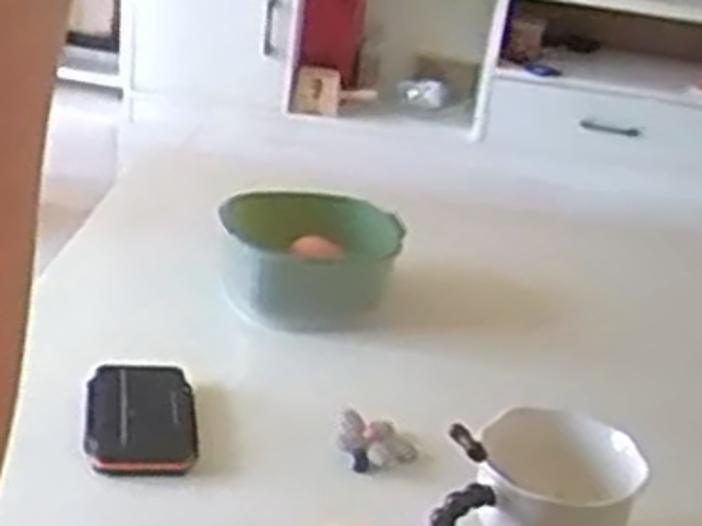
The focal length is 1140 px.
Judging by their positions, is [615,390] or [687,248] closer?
[615,390]

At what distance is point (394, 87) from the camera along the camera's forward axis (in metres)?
2.661

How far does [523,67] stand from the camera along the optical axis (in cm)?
243.8

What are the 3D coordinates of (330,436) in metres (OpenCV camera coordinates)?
(-0.015, 0.126, 0.824)

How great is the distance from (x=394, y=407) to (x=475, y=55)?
5.747 feet

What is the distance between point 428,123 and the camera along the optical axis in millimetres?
2627

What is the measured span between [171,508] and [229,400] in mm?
145

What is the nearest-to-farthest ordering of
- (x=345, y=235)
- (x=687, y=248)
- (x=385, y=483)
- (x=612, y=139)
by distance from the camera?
(x=385, y=483), (x=345, y=235), (x=687, y=248), (x=612, y=139)

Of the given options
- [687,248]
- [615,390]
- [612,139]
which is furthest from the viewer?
[612,139]

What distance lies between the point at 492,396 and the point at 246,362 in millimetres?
207

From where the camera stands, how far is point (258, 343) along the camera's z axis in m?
0.968

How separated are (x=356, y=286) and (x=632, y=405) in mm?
260

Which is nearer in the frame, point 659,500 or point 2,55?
point 2,55

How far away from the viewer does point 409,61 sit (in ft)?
8.709

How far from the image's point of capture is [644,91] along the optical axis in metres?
2.583

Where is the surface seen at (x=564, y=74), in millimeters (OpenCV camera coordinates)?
(447, -392, 2416)

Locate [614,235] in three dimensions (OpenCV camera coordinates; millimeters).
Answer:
(312, -32, 1354)

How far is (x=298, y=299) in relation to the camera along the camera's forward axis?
1.006 metres

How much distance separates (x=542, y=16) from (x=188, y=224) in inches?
59.27

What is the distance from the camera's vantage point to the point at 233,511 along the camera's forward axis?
29.06 inches

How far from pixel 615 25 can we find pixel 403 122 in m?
0.532

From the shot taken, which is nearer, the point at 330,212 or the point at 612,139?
the point at 330,212

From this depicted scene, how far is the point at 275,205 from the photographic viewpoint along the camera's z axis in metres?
1.088
